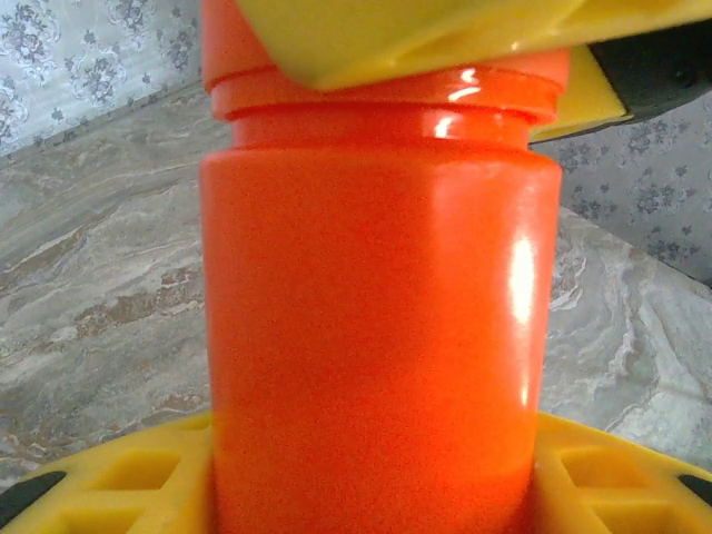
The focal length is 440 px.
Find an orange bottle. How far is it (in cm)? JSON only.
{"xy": [379, 217], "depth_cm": 4.8}
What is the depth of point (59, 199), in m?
0.41
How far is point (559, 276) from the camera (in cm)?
48.6
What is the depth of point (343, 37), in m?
0.04
